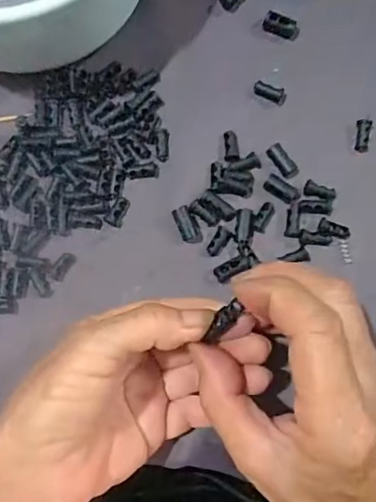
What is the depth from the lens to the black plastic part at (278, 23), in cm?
28.9
